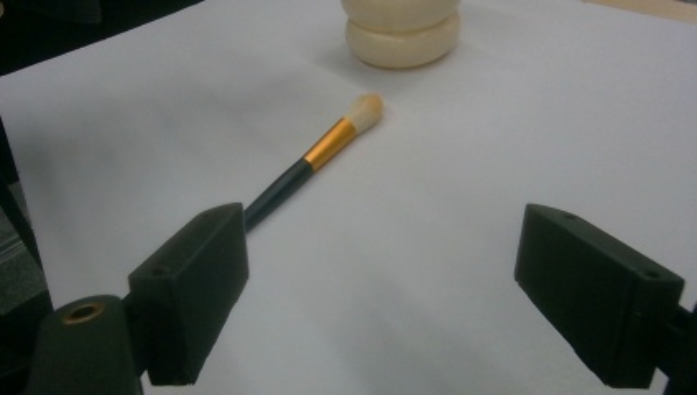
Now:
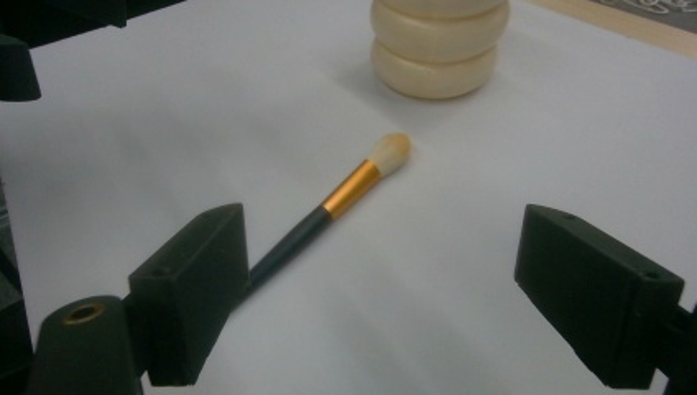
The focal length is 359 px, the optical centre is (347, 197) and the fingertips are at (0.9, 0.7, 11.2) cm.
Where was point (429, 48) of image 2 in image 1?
[394, 17]
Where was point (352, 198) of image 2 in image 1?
[330, 152]
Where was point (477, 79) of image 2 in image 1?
[443, 46]
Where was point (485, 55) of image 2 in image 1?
[448, 21]
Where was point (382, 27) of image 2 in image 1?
[351, 6]
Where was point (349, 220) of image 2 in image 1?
[328, 173]
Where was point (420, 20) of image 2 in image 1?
out of view
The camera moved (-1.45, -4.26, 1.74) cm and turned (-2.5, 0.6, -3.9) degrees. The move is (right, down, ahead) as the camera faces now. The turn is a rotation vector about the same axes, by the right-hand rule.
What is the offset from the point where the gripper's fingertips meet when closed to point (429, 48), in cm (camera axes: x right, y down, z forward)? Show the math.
In image 1: (394, 17)
Lens distortion: small
Corrected for the turn = (394, 17) rotated by (2.5, -0.6, 3.9) degrees = (404, 1)
Disparity in y = 1 - 48 = -47 px
Pixels from centre = 1 - 197 = -196 px
Depth = (focal length * move down - pixels from centre * move ahead) / disparity = (359 * (-4.26) - (-196) * 1.74) / (-47) = (-1529.34 - (-341.04)) / (-47) = -1188.3 / (-47) = 25.3 cm
Right of the camera = (x - centre x) * depth / focal length = (429 - 347) * 25.3 / 359 = 5.8 cm
Down from the camera = (y - centre y) * depth / focal length = (48 - 197) * 25.3 / 359 = -10.5 cm
Offset = (right, down, depth) - fingertips = (5.8, -10.5, 25.3) - (0.9, 0.7, 11.2) = (4.9, -11.2, 14.1) cm
Would the fingertips close on that exact spot? no
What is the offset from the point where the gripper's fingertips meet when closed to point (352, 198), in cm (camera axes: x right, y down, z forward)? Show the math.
In image 1: (330, 152)
Lens distortion: small
Corrected for the turn = (330, 152) rotated by (2.5, -0.6, 3.9) degrees = (330, 135)
Disparity in y = 135 - 198 = -63 px
Pixels from centre = 135 - 197 = -62 px
Depth = (focal length * move down - pixels from centre * move ahead) / disparity = (359 * (-4.26) - (-62) * 1.74) / (-63) = (-1529.34 - (-107.88)) / (-63) = -1421.46 / (-63) = 22.6 cm
Right of the camera = (x - centre x) * depth / focal length = (352 - 347) * 22.6 / 359 = 0.3 cm
Down from the camera = (y - centre y) * depth / focal length = (198 - 197) * 22.6 / 359 = 0.1 cm
Offset = (right, down, depth) - fingertips = (0.3, 0.1, 22.6) - (0.9, 0.7, 11.2) = (-0.6, -0.6, 11.4) cm
Would the fingertips close on that exact spot? no
